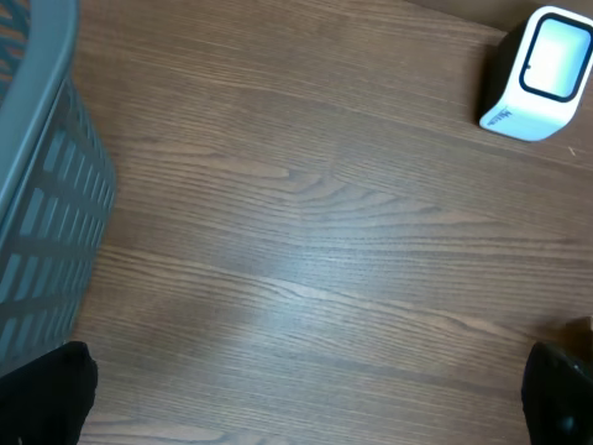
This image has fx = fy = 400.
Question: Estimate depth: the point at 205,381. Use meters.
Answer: Somewhere near 0.412 m.

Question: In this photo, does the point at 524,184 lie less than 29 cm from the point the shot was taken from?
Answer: No

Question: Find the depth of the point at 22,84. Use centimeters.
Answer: Somewhere near 15.8 cm.

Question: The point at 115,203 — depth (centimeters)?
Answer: I'd say 42.1 cm.

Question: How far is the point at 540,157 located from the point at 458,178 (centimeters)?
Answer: Looks like 11.9 cm.

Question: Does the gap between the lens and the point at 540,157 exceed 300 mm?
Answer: Yes

